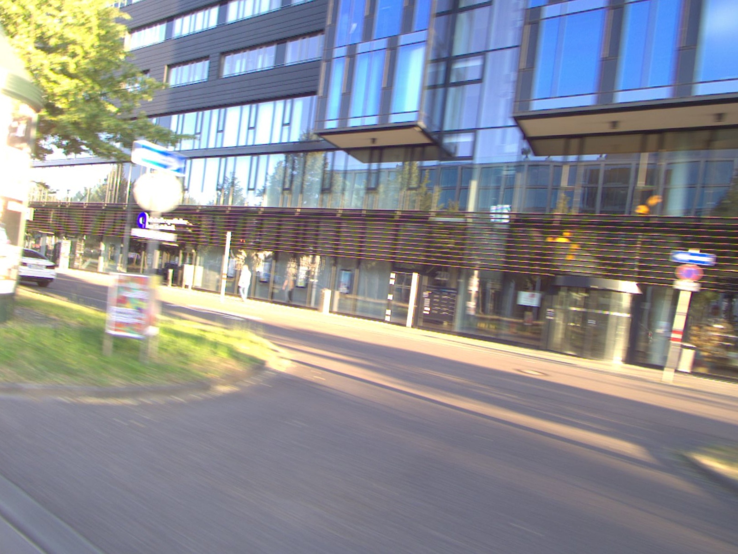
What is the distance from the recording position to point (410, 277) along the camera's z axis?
22.8 metres

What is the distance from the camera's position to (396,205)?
21.5 m

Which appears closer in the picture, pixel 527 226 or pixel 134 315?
pixel 134 315

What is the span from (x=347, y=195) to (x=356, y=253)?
10.4 feet

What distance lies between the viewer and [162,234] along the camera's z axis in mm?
28692

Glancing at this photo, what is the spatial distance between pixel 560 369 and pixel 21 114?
13825mm

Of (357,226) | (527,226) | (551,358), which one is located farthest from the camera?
(357,226)

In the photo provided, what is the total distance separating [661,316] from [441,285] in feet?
29.2

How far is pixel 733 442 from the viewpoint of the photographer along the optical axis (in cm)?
740

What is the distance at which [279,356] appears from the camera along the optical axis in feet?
31.0

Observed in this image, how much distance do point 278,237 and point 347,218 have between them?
4.64 meters

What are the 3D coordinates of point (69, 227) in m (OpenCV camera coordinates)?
(-23.16, -3.70, 34.23)

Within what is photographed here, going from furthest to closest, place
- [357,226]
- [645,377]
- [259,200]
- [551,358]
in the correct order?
[259,200] > [357,226] > [551,358] > [645,377]

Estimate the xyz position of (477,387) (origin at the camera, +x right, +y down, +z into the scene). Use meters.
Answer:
(2.09, 2.06, 8.87)

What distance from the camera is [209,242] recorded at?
27.6m

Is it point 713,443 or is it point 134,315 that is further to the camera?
point 713,443

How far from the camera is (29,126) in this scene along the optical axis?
27.8 ft

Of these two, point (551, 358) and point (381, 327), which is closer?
point (551, 358)

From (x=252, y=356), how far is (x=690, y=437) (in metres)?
7.21

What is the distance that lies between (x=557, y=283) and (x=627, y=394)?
747cm

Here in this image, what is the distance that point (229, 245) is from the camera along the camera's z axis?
86.1 ft

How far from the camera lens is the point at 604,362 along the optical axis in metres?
16.1

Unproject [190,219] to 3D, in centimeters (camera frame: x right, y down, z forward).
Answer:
(-1099, -338, 2751)
